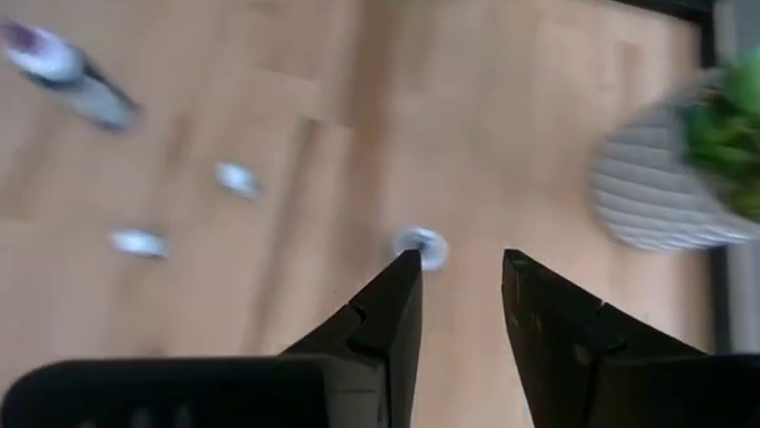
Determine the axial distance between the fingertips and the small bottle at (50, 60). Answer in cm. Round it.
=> Around 19cm.
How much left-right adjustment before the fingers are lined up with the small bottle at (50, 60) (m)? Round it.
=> 0.25m left.
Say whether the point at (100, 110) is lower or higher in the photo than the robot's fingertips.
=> Higher.
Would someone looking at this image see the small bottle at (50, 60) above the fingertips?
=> Yes.
